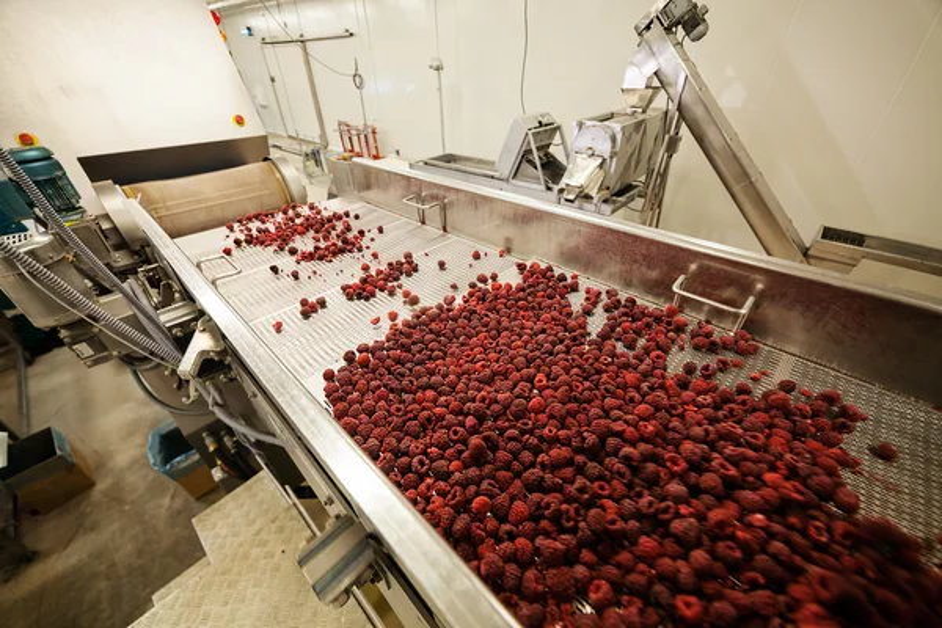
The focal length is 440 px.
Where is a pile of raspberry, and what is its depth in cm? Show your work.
Pixel: (299, 226)
Opposite edges: (226, 228), (365, 236)
Size in the image = √((365 − 226)² + (236 − 228)²) = 139 px
Real size ≈ 40.2 cm
Depth = focal length × real size ÷ size in the image = 440 × 40.2 ÷ 139 = 127.3 cm
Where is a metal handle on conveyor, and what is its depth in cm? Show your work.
Pixel: (713, 303)
Opposite edges: (671, 288), (748, 314)
Size in the image = √((748 − 671)² + (314 − 288)²) = 81 px
Real size ≈ 13.9 cm
Depth = focal length × real size ÷ size in the image = 440 × 13.9 ÷ 81 = 75.5 cm
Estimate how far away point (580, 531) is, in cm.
55.7
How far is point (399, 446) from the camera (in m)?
0.65
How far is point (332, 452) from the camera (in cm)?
57.4
